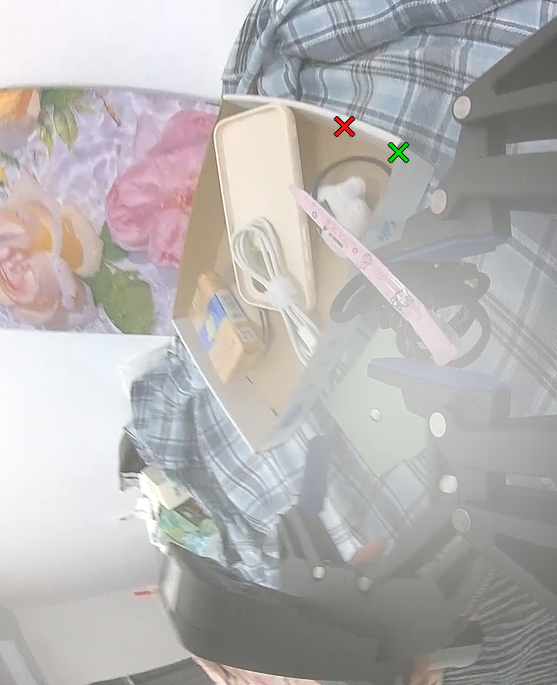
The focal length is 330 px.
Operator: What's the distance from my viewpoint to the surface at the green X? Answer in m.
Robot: Maybe 0.115 metres.
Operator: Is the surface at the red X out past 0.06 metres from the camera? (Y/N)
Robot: Y
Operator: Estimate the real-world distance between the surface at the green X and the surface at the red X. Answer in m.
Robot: About 0.050 metres.
